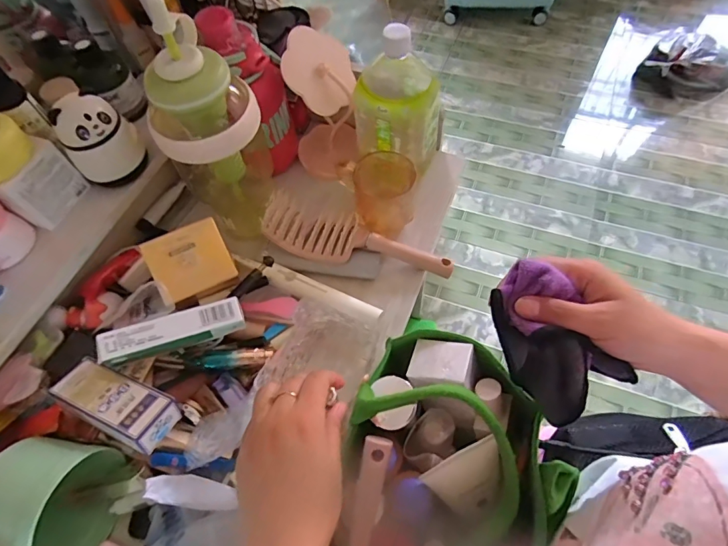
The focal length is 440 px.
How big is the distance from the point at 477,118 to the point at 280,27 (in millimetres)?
1091

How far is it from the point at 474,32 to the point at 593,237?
1015 millimetres

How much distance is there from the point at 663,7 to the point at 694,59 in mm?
526

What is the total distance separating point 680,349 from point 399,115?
0.357 m

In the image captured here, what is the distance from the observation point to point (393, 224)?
56.9cm

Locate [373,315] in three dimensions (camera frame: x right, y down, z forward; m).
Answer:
(0.010, 0.049, 0.510)

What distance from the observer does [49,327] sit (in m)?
0.471

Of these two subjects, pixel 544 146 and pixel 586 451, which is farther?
pixel 544 146

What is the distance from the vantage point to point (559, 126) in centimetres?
150.2

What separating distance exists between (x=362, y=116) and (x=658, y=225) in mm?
1145

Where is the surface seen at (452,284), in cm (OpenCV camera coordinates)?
(24.5, 3.2, 122.7)

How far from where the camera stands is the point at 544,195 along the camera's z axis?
1.370 m

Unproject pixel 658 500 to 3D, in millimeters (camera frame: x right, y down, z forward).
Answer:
(150, 116, 226)

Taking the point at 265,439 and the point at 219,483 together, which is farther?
the point at 219,483

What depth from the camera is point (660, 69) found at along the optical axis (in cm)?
151.3

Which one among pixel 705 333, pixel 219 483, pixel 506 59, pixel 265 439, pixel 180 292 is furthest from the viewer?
pixel 506 59

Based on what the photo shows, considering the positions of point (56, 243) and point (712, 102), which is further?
point (712, 102)

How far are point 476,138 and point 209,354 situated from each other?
1.284m

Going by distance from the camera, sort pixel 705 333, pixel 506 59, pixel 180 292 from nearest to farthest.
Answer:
pixel 705 333 < pixel 180 292 < pixel 506 59

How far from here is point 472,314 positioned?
3.859ft

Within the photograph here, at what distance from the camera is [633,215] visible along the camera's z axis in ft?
4.329

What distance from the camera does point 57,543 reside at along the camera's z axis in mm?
404

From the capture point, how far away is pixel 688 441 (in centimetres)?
43.6
